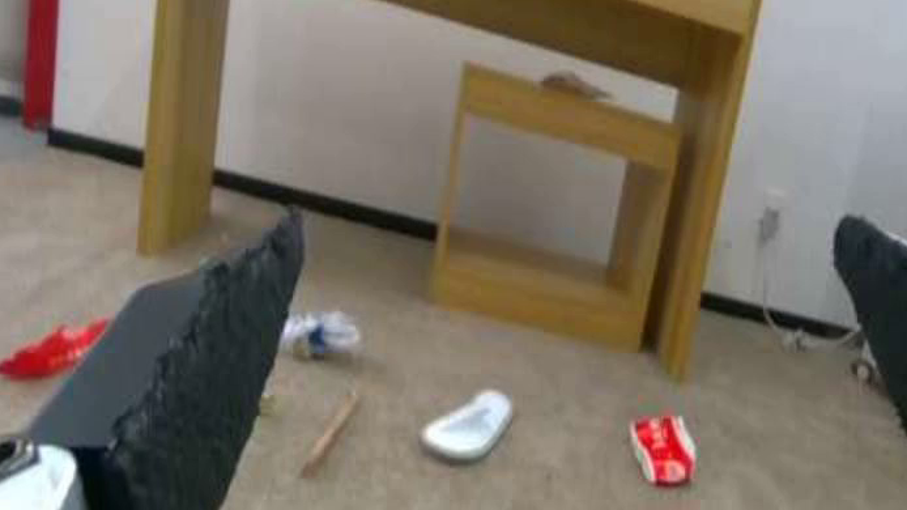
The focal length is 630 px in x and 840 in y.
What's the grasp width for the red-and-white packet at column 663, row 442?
~11.4 cm
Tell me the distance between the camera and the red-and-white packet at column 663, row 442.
~124.0 cm
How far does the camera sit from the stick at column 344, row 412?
~109.4 cm
